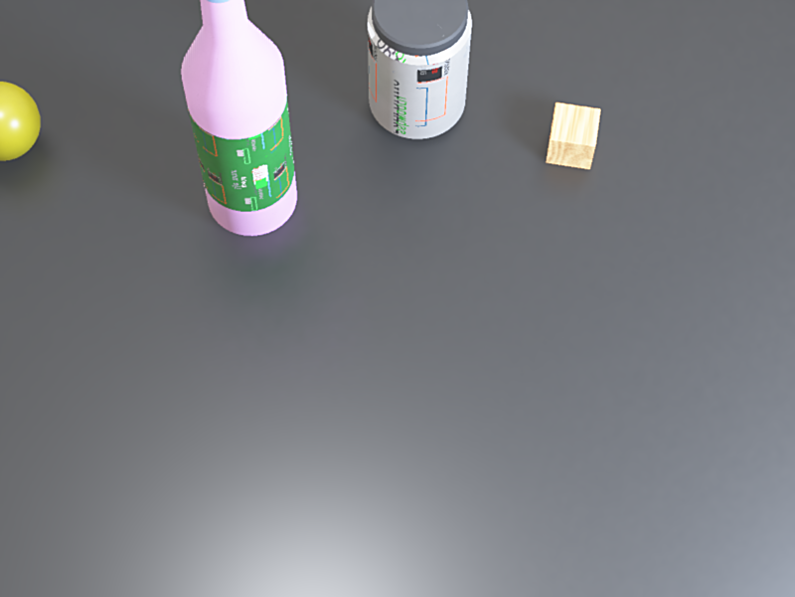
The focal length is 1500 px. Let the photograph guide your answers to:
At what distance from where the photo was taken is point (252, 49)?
3.545 feet

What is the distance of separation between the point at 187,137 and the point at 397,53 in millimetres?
218

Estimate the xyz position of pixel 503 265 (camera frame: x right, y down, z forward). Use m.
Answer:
(0.088, -0.028, 1.258)

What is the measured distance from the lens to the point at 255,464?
117.8 centimetres

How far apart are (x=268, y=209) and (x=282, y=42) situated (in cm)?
19.8

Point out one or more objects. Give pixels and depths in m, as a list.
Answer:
- block [572,135]: 1.271 m

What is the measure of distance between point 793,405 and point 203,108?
0.520 metres

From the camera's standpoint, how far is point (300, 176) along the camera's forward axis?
4.249 ft

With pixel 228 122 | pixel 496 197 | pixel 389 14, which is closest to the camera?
pixel 228 122

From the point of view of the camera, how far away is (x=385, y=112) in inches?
50.76

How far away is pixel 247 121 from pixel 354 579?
1.156ft

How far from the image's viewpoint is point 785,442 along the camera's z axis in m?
1.189

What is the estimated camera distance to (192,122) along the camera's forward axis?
1.155 metres

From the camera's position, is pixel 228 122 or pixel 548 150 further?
pixel 548 150

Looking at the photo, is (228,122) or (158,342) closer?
(228,122)

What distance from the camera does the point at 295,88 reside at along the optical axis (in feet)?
4.384

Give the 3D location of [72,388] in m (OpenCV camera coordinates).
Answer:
(-0.261, 0.072, 1.205)

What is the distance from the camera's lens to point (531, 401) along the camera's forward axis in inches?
47.36
